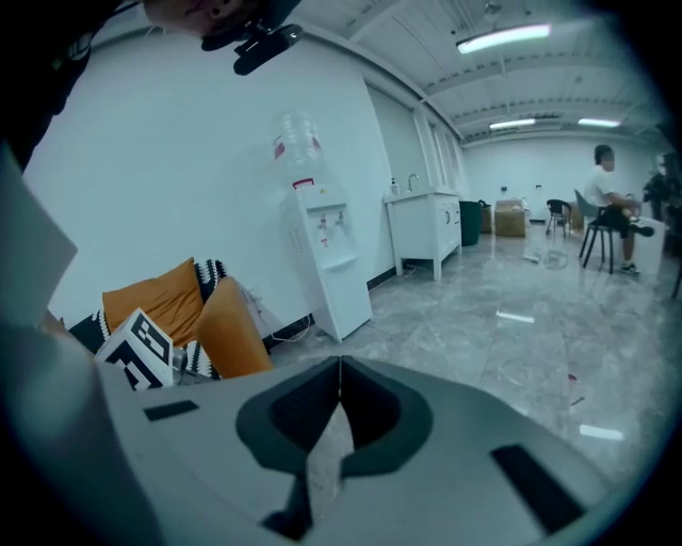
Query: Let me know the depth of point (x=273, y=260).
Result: The depth is 901 millimeters.
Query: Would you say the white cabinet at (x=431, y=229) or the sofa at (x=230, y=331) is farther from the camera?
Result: The white cabinet lies farther out.
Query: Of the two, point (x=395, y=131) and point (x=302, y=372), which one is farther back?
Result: Point (x=395, y=131).
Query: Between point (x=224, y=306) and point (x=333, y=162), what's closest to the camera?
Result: Looks like point (x=224, y=306).
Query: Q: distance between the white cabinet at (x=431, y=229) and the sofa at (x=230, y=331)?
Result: Around 1444 millimeters, point to point.
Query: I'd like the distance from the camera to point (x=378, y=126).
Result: 1307 millimeters, roughly.
